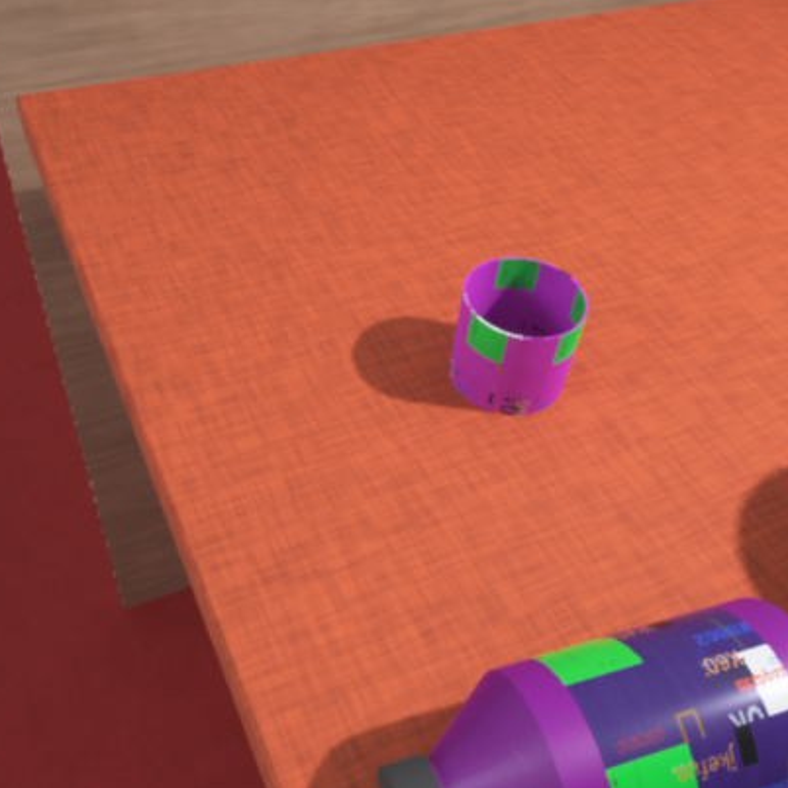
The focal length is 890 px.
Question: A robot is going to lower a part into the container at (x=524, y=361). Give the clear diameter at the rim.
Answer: 0.06 meters

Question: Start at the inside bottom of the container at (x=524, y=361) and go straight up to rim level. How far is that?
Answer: 0.04 meters

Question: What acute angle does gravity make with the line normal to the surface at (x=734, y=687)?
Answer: 6°

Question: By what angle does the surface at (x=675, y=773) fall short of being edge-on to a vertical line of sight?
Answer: 53°

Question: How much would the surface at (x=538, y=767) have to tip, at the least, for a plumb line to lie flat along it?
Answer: 52°

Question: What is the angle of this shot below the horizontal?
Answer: 46°

